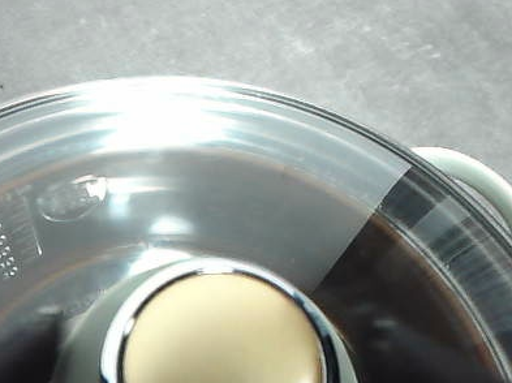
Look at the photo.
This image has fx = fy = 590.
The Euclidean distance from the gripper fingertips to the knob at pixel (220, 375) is 23 millimetres.
